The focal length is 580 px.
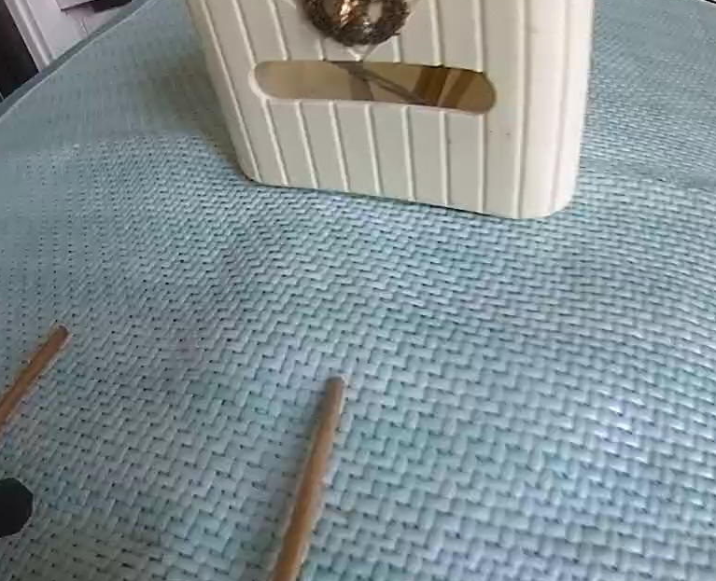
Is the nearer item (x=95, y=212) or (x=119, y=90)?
(x=95, y=212)

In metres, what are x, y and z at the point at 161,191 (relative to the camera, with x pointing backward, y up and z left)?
(-0.287, 0.055, 0.099)

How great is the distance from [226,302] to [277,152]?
0.078 metres

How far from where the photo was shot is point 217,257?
24.3 centimetres

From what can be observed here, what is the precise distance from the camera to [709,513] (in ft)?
0.463

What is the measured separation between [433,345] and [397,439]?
38 millimetres

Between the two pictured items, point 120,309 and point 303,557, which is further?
point 120,309

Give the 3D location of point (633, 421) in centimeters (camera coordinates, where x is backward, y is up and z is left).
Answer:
(-16.5, -3.6, -8.9)

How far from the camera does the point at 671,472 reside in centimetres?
15.2

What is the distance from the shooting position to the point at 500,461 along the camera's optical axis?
0.525ft

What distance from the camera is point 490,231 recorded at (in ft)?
0.764

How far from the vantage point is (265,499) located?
0.516ft

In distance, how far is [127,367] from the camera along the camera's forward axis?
0.204 meters

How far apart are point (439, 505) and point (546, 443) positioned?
0.128 ft

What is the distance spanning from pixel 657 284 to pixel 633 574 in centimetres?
11.5

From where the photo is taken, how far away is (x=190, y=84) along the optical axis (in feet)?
1.274

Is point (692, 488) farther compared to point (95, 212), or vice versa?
point (95, 212)
